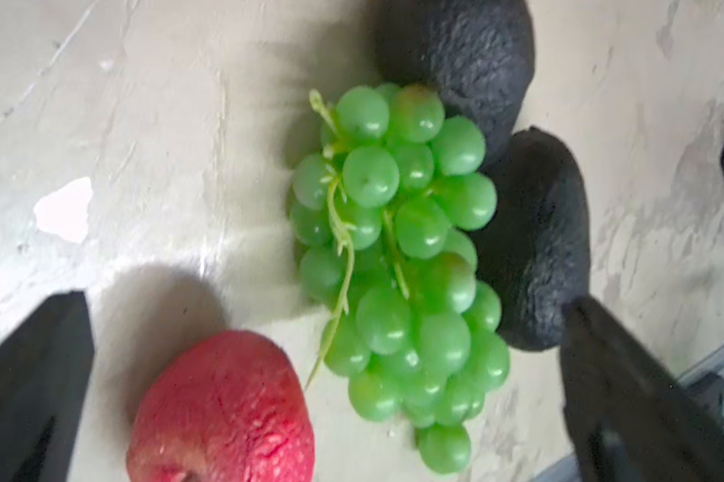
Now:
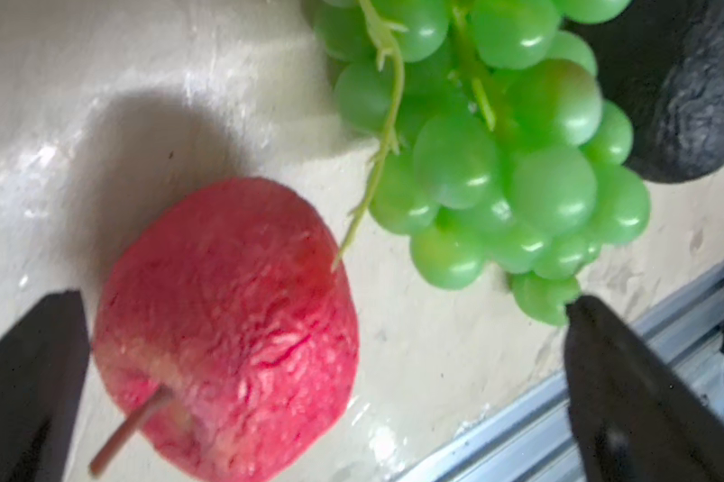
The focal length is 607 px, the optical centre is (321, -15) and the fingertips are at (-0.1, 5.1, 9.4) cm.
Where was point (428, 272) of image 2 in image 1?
[360, 408]
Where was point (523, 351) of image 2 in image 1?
out of view
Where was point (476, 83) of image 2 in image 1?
[397, 266]
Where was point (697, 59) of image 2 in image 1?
[545, 255]
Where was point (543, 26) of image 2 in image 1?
[440, 230]
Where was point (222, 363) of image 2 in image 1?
[235, 454]
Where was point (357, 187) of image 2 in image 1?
[313, 340]
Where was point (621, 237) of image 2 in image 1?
[491, 386]
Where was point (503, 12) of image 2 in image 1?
[415, 219]
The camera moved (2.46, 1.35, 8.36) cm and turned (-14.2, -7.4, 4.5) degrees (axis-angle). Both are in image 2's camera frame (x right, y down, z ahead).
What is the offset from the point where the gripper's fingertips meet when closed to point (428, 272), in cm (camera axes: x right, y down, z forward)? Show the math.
Same point in image 1: (360, 408)
Lens distortion: small, but non-square pixels can throw off triangulation
Depth by eye ~ 14.5 cm
Right of the camera ~ 2.6 cm
Down from the camera ~ 6.4 cm
From the fingertips = (right, down, depth) - fingertips = (2.6, 6.4, 14.5) - (-0.1, 5.1, 9.4) = (2.7, 1.3, 5.1) cm
Would closing now pinch that exact spot? no
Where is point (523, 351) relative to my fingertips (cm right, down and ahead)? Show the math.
Same point in image 1: out of view, so can't triangulate
Depth by eye ~ 24.8 cm
Right of the camera ~ 8.3 cm
Down from the camera ~ 14.1 cm
From the fingertips = (right, down, depth) - fingertips = (8.3, 14.1, 24.8) - (-0.1, 5.1, 9.4) = (8.4, 9.0, 15.4) cm
Would closing now pinch that exact spot? no
